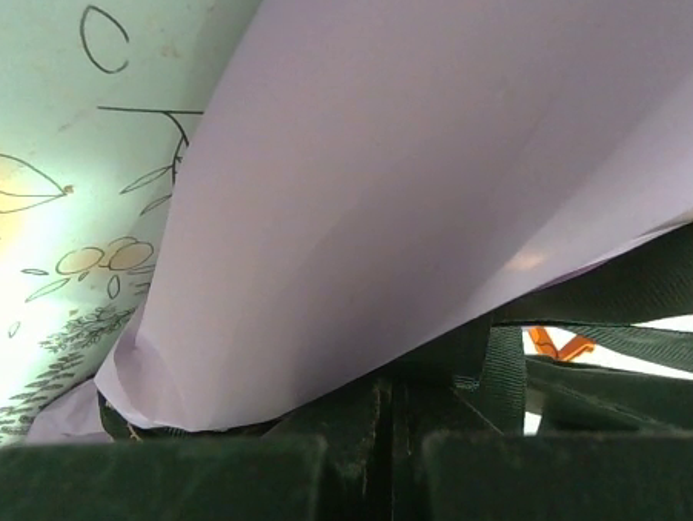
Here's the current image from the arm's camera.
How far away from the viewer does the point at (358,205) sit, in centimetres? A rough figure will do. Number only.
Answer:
8
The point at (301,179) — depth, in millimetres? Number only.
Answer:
81
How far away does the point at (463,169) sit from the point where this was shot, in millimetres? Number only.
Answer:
74
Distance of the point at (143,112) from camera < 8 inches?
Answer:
Yes
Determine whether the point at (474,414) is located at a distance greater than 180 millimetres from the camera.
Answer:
No
